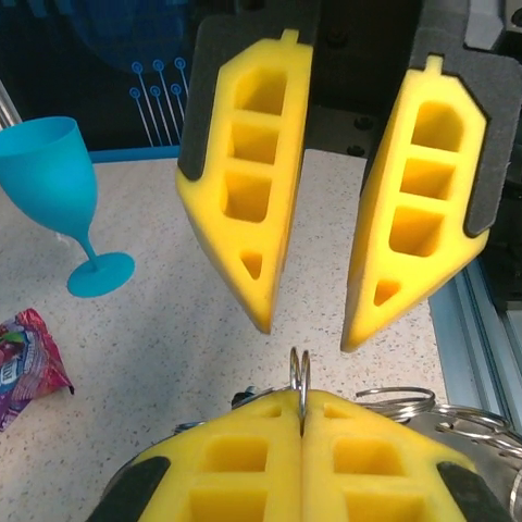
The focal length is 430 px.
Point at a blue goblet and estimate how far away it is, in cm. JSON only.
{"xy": [37, 158], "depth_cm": 34.4}
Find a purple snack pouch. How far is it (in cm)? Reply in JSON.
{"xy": [10, 367], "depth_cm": 32.4}
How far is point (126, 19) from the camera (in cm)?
63.6
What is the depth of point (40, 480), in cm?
29.8
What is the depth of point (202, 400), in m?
0.334
